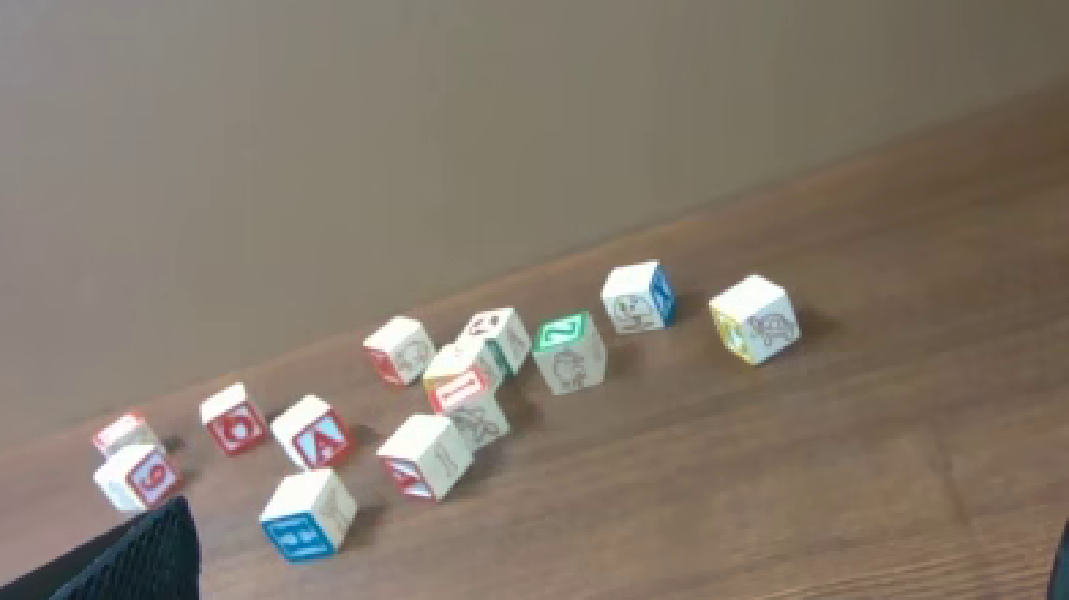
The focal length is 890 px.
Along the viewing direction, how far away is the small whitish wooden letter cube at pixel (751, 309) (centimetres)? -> approx. 44.4 centimetres
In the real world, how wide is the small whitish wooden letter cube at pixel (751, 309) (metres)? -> approx. 0.038 metres
